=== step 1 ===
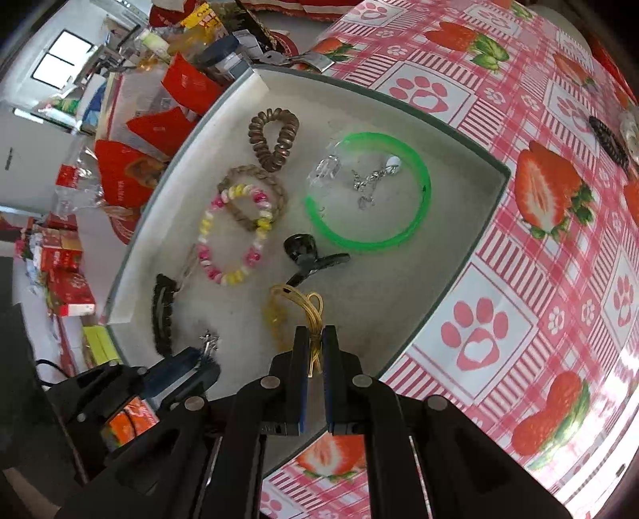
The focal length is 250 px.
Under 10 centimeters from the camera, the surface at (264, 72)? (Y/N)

N

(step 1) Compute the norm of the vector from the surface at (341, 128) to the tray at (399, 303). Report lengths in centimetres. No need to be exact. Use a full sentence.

The 3D distance between the surface at (341, 128) and the tray at (399, 303) comes to 12 centimeters.

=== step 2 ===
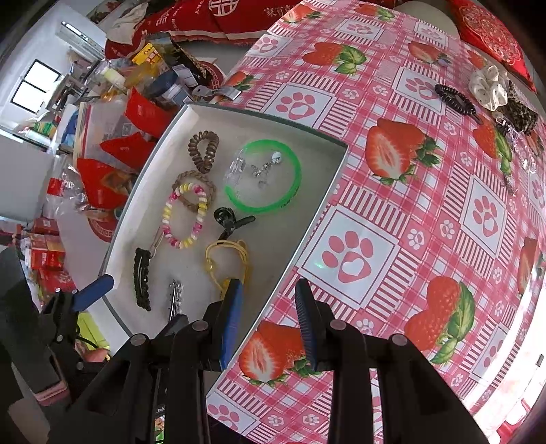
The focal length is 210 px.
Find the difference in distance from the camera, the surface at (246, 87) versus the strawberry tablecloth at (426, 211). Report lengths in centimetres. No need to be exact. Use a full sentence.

From the camera, the surface at (246, 87) is more distant than the strawberry tablecloth at (426, 211) by 9 centimeters.

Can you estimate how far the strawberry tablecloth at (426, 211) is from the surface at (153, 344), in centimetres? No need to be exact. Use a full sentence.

From the surface at (153, 344) to the strawberry tablecloth at (426, 211) it is 23 centimeters.

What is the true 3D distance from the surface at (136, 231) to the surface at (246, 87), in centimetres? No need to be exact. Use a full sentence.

Measured point to point, the surface at (136, 231) and the surface at (246, 87) are 25 centimeters apart.

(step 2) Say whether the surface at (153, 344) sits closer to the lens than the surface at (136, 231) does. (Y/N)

Y

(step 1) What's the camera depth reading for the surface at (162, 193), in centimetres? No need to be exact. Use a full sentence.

Looking through the camera, the surface at (162, 193) is about 17 centimeters away.

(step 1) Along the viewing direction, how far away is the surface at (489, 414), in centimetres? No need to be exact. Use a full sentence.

The camera is separated from the surface at (489, 414) by 11 centimeters.

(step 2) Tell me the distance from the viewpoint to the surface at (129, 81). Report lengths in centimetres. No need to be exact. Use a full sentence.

The distance between the lens and the surface at (129, 81) is 41 centimeters.

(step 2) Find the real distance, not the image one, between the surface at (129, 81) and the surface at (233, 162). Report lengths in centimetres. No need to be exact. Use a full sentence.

Taking depth into account, the surface at (129, 81) and the surface at (233, 162) are 59 centimeters apart.

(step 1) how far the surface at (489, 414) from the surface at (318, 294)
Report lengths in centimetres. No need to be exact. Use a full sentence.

The surface at (489, 414) and the surface at (318, 294) are 15 centimeters apart.

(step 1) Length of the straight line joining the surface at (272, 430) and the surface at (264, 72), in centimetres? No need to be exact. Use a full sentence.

A straight line from the surface at (272, 430) to the surface at (264, 72) would be 23 centimeters long.

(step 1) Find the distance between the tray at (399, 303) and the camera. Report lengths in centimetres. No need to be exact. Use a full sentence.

In camera coordinates, the tray at (399, 303) has a depth of 13 centimeters.

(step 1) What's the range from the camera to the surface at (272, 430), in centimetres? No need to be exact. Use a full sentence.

Relative to the camera, the surface at (272, 430) sits at a depth of 6 centimeters.

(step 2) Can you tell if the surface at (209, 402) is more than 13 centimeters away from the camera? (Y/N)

Y

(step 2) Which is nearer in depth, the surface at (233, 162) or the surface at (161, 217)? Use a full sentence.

Out of the surface at (233, 162) and the surface at (161, 217), closest to the camera is the surface at (233, 162).

